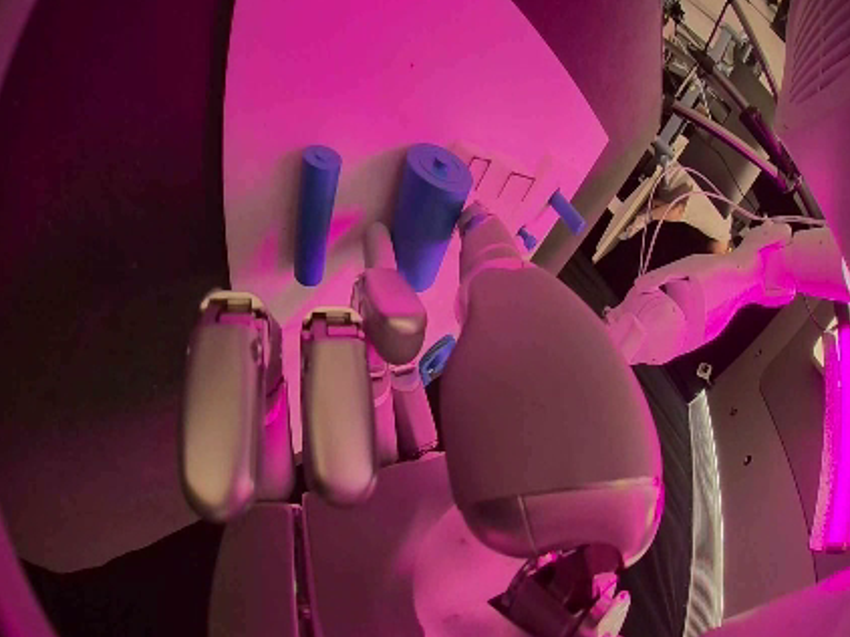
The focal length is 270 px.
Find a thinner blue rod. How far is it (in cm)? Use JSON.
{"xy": [315, 212], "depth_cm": 9.5}
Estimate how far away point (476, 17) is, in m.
0.094
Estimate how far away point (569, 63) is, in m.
0.150
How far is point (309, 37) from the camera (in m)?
0.065
